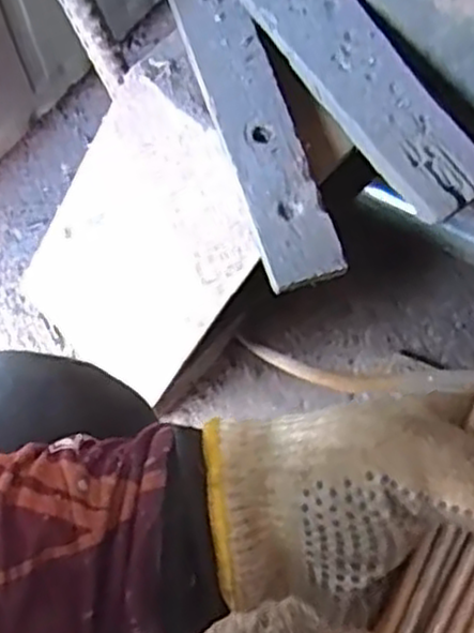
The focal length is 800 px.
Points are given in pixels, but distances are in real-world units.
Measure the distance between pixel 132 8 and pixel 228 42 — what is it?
304 millimetres

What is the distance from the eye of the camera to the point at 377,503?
257mm

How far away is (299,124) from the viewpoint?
53.8 cm

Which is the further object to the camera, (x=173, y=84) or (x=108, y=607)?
(x=173, y=84)

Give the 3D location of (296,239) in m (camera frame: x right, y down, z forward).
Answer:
(0.037, -0.048, 0.494)

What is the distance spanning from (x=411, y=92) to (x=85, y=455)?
0.335 meters

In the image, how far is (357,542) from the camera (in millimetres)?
268

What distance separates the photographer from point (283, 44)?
523 millimetres

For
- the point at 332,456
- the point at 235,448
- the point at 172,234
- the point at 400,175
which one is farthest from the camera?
the point at 172,234

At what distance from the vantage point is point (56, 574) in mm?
276

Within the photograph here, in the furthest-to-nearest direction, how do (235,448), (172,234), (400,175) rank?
(172,234) → (400,175) → (235,448)

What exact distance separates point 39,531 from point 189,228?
0.319 meters

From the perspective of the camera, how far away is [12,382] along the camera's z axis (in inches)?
15.05

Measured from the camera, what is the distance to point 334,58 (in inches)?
20.43

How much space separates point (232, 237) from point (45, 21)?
0.297 metres

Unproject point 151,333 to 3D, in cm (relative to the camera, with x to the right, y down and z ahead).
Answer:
(-6.6, 1.3, 60.8)

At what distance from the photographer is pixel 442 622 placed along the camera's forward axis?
0.268 m

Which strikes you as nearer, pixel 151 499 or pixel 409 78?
pixel 151 499

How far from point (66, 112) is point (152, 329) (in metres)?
0.323

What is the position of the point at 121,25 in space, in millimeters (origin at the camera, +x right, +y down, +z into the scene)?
(-119, -300, 806)

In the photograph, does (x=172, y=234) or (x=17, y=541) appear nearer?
(x=17, y=541)

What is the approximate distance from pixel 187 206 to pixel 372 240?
0.225m

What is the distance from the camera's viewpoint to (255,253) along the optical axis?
1.820 ft
